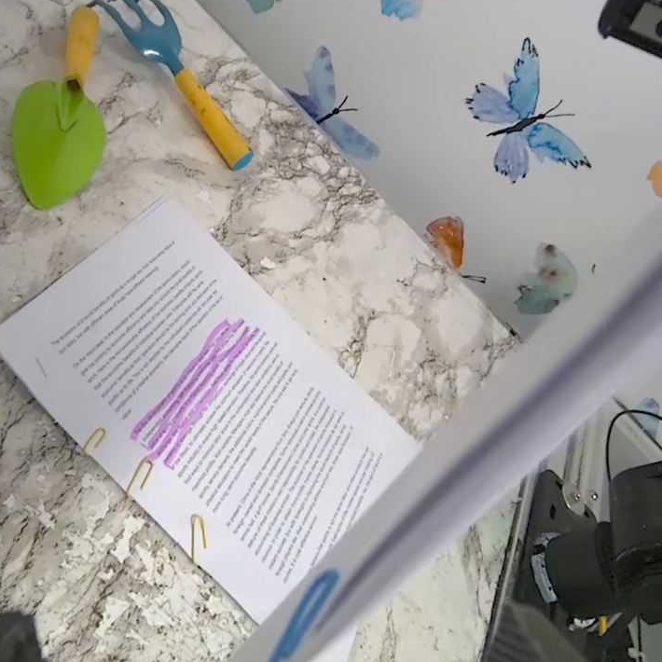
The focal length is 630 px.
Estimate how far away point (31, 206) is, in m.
0.457
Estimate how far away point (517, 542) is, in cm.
54.7
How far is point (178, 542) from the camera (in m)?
0.387
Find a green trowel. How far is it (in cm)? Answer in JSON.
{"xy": [61, 136], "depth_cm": 47.6}
